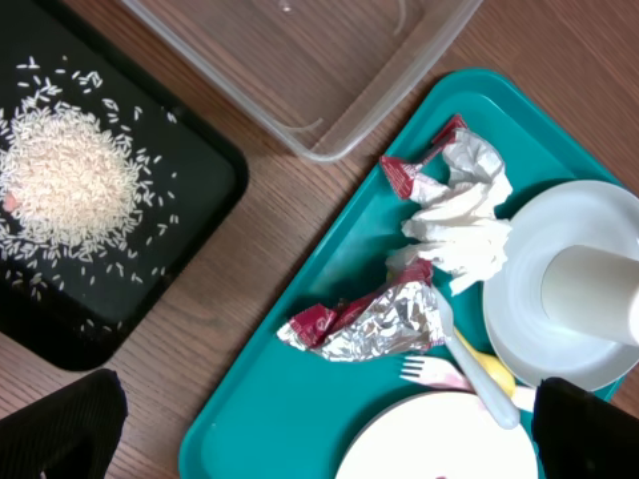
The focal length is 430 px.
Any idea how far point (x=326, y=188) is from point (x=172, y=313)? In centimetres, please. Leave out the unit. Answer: 15.3
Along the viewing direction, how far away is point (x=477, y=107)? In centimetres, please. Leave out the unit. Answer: 35.1
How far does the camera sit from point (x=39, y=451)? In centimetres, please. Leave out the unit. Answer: 7.0
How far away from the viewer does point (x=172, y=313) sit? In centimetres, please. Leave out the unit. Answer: 33.2
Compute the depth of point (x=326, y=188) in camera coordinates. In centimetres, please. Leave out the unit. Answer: 34.2
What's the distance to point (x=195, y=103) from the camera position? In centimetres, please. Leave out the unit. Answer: 32.0
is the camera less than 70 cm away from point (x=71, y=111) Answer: Yes
